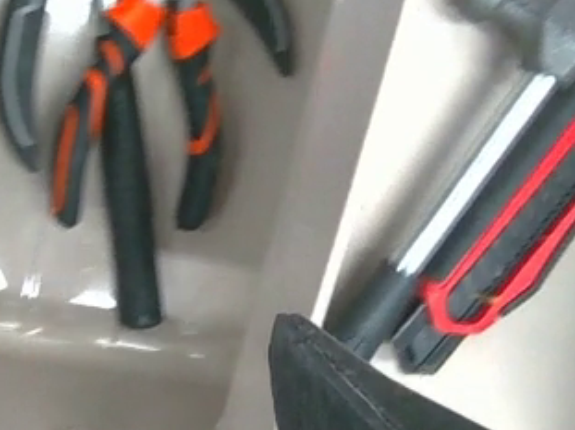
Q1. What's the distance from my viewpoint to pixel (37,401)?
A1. Around 31 cm.

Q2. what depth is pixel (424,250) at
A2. About 24 cm.

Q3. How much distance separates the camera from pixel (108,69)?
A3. 31 cm, roughly.

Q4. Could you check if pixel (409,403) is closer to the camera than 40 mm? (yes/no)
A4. no

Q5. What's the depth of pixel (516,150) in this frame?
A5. Estimated at 24 cm.

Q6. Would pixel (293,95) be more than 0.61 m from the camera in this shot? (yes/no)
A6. no

